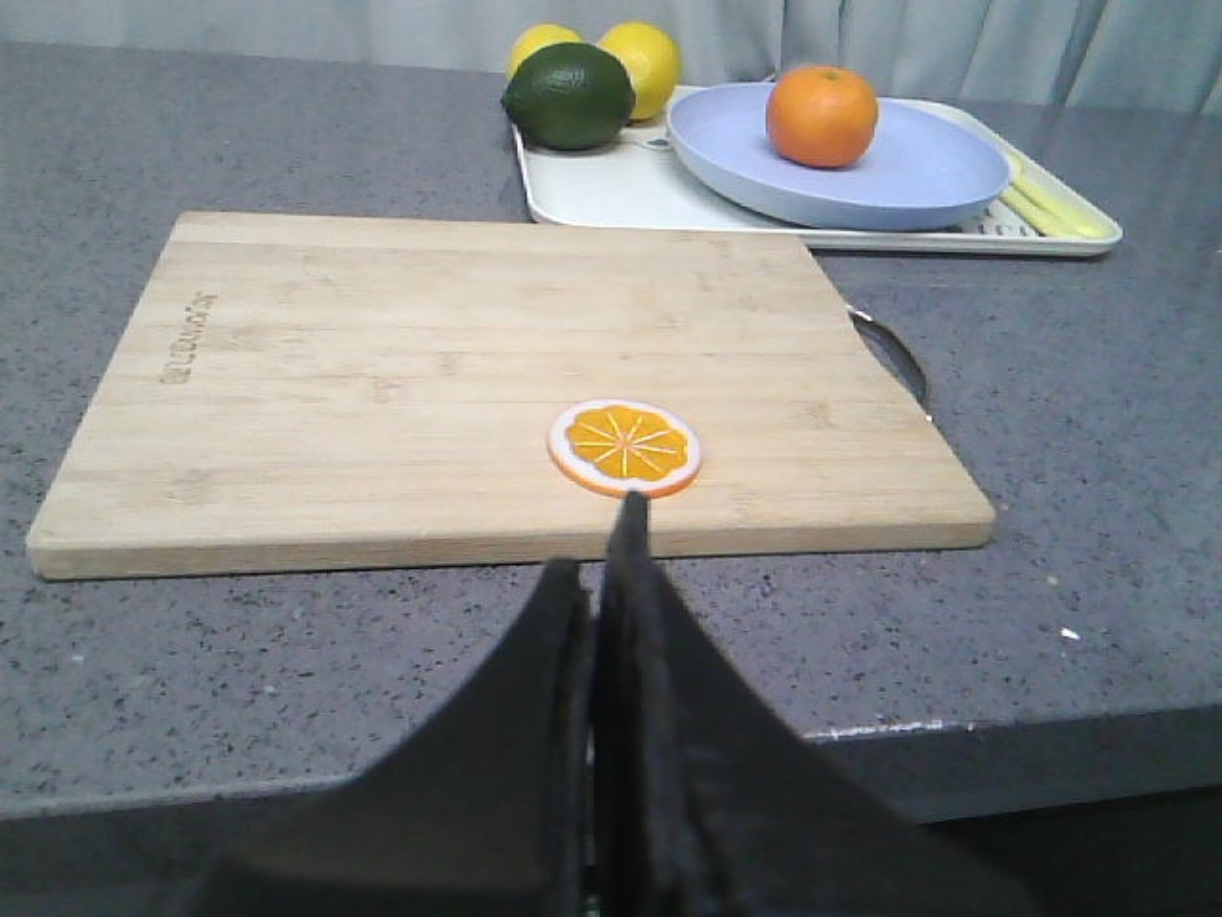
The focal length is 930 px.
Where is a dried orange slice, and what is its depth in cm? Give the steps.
Position in the image: (617, 447)
Edge pixels: (548, 447), (699, 447)
Size in pixels = 699 - 548 = 151 px
True size ≈ 5.7 cm
Depth = focal length × true size / size in pixels = 930 × 5.7 / 151 = 35.1 cm
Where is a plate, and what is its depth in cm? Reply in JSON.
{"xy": [927, 172], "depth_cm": 65.5}
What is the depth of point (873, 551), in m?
0.350
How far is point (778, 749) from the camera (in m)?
0.077
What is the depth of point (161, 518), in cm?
30.1
